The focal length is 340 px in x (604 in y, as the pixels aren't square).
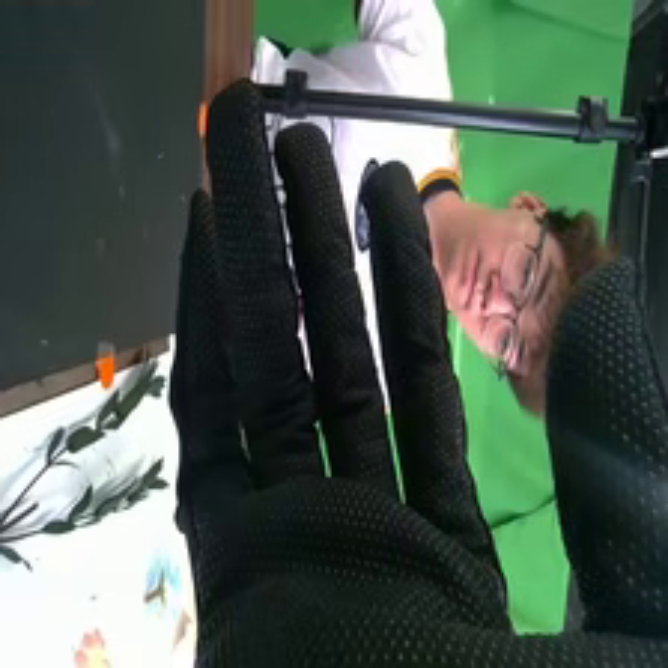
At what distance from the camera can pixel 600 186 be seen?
93.3cm

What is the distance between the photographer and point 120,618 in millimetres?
233

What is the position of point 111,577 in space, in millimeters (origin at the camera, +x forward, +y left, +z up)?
(224, 152, -93)

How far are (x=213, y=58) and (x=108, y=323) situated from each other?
7.20 inches

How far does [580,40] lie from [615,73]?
0.10m

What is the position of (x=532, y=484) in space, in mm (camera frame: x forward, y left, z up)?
(1119, -652, -288)

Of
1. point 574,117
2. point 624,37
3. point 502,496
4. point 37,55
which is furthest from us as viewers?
point 502,496

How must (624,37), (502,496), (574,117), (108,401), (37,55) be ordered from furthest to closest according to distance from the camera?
(502,496) > (624,37) > (574,117) > (108,401) > (37,55)

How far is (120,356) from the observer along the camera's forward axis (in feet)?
0.73

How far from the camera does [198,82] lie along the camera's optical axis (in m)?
0.30

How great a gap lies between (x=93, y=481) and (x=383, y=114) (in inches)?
13.88

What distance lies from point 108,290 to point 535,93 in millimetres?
1013

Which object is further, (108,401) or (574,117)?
(574,117)

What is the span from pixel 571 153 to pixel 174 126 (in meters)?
1.06

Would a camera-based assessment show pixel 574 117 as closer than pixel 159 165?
No

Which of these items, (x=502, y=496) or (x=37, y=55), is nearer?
(x=37, y=55)

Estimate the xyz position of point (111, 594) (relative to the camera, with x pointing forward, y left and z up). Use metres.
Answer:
(0.225, 0.152, -0.100)

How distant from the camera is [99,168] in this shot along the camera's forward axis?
199 mm

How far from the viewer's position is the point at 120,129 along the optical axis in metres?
0.21

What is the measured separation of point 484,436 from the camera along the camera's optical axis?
112.4cm

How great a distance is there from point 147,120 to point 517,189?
995mm

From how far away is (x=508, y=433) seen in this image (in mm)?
1114

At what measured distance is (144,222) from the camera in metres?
0.24
